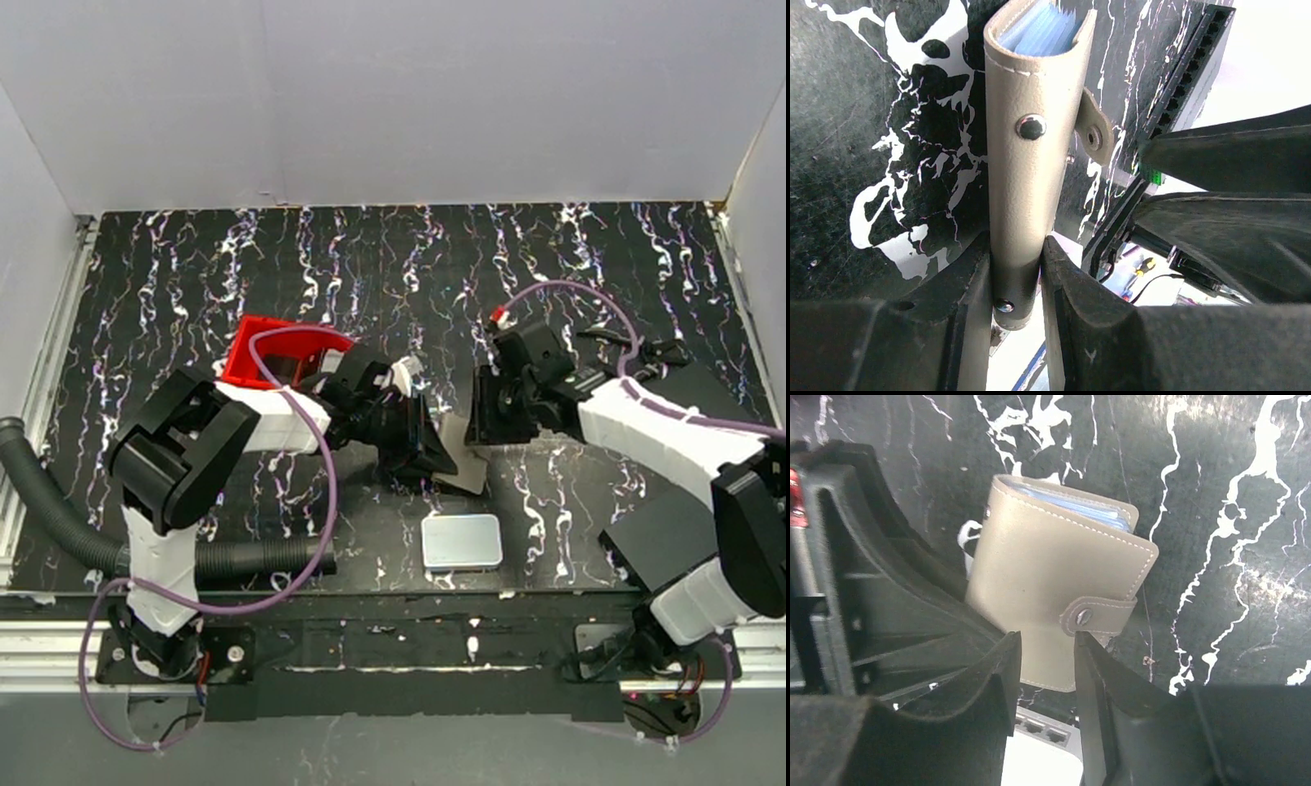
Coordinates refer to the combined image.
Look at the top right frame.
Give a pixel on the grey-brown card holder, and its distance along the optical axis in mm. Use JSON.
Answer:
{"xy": [1028, 163], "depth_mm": 87}

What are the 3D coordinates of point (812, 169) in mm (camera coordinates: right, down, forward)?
(-54, -6, 75)

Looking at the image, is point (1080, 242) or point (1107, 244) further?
point (1107, 244)

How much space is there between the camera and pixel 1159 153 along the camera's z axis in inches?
5.29

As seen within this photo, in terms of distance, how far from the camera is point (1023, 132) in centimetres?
8.0

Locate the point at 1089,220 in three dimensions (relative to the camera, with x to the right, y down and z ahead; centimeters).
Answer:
(3.4, 2.2, 31.1)

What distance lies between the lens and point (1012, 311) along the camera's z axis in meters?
0.14

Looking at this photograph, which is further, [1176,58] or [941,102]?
[1176,58]

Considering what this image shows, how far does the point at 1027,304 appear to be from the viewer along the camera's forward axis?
136 millimetres

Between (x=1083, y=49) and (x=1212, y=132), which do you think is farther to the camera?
(x=1212, y=132)

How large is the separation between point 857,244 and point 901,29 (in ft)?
0.19

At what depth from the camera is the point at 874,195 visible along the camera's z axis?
3.70 inches

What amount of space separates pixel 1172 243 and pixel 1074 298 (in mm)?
58

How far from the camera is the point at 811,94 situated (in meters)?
0.07

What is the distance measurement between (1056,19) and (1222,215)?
0.07 m

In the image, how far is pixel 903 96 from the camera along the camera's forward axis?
90 mm

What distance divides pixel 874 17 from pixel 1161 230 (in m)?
0.10

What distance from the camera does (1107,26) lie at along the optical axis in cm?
17.8
